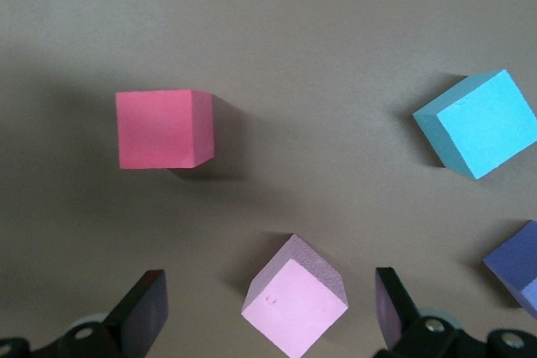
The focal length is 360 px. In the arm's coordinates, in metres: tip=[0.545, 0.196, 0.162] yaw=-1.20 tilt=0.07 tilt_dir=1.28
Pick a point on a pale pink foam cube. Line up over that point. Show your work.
Pale pink foam cube: pixel (295, 308)
Spot straight below the gripper: (292, 195)
Offset right in the picture ≈ 0.005 m
Offset up in the picture ≈ -0.077 m
Picture right, in the arm's axes = (cos(yaw), sin(yaw)) = (cos(-1.20), sin(-1.20)) = (0.362, -0.932)
Picture up, in the arm's axes = (-sin(yaw), cos(yaw)) = (0.932, 0.362)
Move = offset right × picture right + offset up × picture up = 0.005 × (0.362, -0.932) + (-0.077) × (0.932, 0.362) = (-0.070, -0.033) m
Goal = tip + move = (0.545, 0.196) + (-0.070, -0.033) = (0.475, 0.163) m
Distance to move = √((-0.070)² + (-0.033)²) = 0.077 m
Already lined up (within 0.02 m)? 0.077 ≥ 0.02, so no
